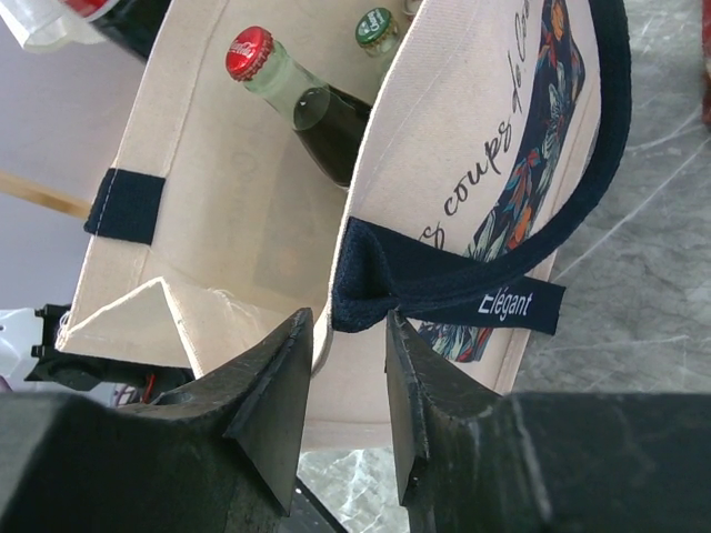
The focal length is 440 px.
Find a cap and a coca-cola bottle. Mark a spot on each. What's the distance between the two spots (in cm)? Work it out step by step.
Cap: at (250, 49), depth ≈ 20.5 cm
Coca-cola bottle: at (329, 119), depth ≈ 24.4 cm
Gap in the image plane ≈ 4.0 cm
Depth gap = 24.4 - 20.5 = 3.9 cm
Total distance = √(gap in the image plane² + depth gap²) = √(4.0² + 3.9²) = 5.6 cm
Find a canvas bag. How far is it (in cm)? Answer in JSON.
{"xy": [492, 149], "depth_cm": 18.9}
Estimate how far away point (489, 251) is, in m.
0.214
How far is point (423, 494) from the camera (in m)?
0.064
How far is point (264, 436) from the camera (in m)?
0.077
